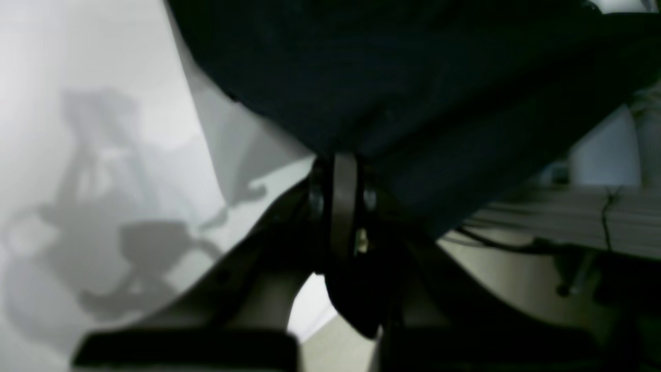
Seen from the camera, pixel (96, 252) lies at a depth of 22.0 cm.
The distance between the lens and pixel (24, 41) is 18.7 cm.
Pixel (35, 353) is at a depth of 21.5 cm.
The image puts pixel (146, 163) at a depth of 22.3 cm.
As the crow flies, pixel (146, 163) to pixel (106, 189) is 3.5 cm.
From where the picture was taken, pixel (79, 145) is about 20.6 cm away.
